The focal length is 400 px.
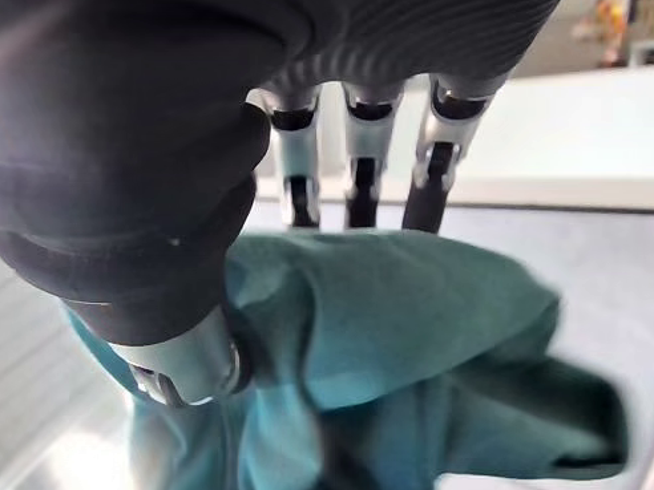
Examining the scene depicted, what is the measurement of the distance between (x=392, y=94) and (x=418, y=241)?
0.136 ft

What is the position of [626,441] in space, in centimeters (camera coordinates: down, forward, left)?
(6.4, 13.3, -9.7)

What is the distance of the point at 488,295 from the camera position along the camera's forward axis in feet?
0.35

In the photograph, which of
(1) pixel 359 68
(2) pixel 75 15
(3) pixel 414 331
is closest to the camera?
(2) pixel 75 15

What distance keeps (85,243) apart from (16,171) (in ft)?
0.03

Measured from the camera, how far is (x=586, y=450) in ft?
0.35

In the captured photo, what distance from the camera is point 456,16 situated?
6.1 centimetres

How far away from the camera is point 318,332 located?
91mm

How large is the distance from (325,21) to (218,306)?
0.05 meters

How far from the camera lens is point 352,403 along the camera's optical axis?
90 mm

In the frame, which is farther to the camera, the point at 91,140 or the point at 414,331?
the point at 414,331

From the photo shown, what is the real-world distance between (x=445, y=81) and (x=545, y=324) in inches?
3.02

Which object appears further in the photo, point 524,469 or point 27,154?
point 524,469

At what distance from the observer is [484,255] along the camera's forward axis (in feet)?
0.41

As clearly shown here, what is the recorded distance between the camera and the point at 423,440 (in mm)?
94

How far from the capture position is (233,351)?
79mm

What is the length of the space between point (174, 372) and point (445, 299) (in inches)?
2.51

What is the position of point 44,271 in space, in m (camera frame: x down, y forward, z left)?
(0.003, 0.050, 0.036)

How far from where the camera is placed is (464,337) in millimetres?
96

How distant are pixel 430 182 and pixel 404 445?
97 mm

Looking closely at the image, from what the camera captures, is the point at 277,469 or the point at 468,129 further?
the point at 468,129

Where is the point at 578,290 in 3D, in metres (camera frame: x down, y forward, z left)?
(0.070, 0.635, -0.390)

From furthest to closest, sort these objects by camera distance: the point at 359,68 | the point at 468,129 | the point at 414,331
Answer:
the point at 468,129 → the point at 414,331 → the point at 359,68
